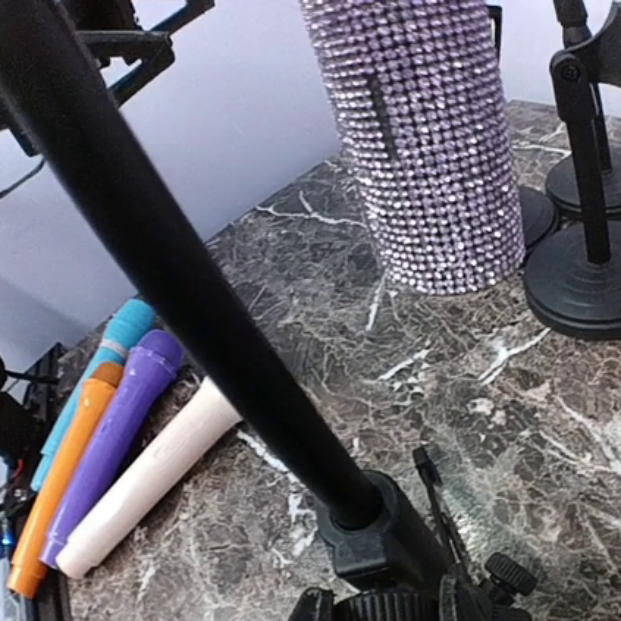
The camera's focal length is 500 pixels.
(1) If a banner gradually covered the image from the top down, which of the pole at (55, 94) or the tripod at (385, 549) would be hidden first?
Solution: The pole
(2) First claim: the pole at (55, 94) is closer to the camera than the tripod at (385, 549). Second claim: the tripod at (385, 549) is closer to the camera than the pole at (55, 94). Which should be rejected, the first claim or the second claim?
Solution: The second claim
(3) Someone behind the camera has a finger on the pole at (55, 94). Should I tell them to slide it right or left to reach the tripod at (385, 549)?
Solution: Right
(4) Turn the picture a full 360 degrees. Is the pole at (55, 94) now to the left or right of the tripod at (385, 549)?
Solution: Left
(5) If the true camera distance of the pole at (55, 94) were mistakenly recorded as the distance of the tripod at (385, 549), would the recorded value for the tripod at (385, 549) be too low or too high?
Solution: Too low
